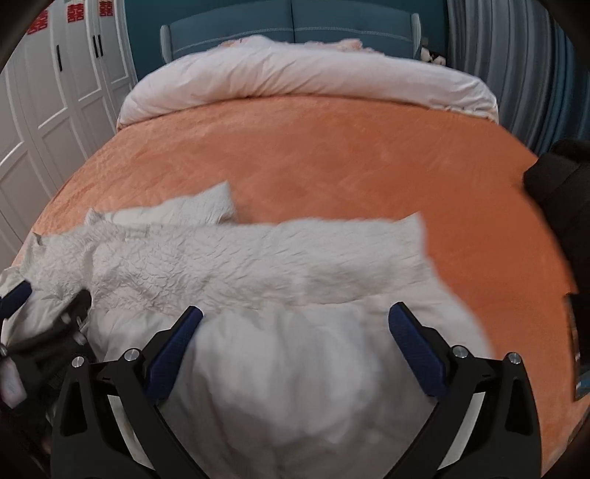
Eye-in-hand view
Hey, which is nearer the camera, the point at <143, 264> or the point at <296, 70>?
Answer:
point at <143, 264>
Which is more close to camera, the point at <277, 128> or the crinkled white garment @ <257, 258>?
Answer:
crinkled white garment @ <257, 258>
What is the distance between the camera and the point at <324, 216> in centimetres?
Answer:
24.7
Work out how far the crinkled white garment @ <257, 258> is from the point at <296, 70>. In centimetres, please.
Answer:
71.8
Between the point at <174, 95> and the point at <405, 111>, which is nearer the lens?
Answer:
point at <405, 111>
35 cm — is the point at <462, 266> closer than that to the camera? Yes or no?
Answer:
Yes
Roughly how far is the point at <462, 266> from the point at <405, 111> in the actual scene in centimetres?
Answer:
54.8
